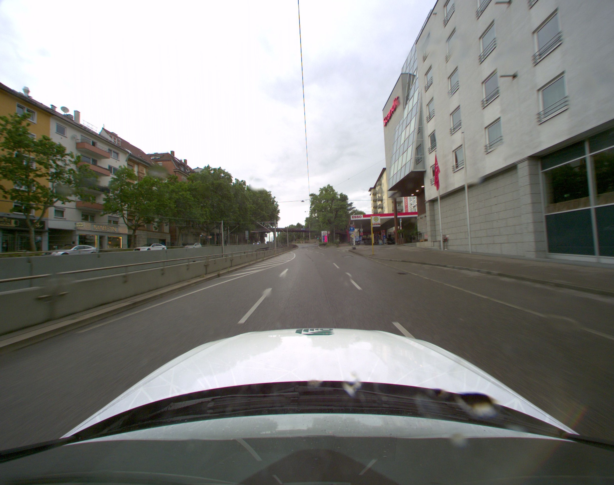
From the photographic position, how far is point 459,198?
17.4m

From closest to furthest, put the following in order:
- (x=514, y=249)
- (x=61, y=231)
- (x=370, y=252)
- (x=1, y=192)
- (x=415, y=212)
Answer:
1. (x=514, y=249)
2. (x=370, y=252)
3. (x=1, y=192)
4. (x=61, y=231)
5. (x=415, y=212)

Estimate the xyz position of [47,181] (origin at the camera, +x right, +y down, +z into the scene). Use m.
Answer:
(-32.84, -7.34, 28.55)

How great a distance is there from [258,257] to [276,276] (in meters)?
11.8

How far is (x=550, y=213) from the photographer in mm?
10944

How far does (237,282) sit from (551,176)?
16.9 metres

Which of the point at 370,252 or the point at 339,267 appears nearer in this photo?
the point at 339,267

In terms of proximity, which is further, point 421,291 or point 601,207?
point 601,207

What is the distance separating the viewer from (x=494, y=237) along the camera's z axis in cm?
1419

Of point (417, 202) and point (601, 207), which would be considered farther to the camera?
point (417, 202)

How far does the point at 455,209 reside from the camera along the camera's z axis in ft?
58.8

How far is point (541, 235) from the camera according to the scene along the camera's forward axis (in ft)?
36.7

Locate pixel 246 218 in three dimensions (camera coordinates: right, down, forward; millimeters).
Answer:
(-19248, -6788, 68715)

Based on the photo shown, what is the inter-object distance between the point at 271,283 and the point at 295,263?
8145 mm

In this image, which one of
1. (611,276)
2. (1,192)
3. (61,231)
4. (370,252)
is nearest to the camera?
(611,276)

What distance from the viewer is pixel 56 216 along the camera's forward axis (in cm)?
2962

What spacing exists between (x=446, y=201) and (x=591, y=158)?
9.65 meters

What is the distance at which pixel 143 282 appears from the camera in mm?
6789

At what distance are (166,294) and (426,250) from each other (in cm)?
1742

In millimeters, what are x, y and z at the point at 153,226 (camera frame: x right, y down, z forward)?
(-26546, -2367, 38535)

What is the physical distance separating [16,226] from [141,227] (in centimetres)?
1744

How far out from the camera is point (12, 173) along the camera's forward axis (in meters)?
20.9

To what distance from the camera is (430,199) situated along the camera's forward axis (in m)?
21.0
